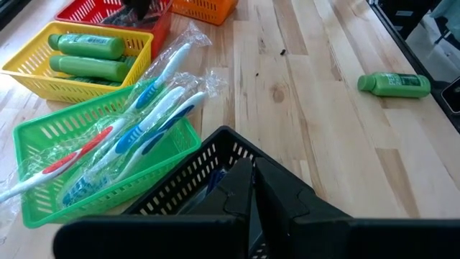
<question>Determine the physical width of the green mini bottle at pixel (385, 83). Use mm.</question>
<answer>35</answer>
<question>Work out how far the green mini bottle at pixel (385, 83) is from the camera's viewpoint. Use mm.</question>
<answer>349</answer>
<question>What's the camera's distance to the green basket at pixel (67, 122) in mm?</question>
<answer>269</answer>
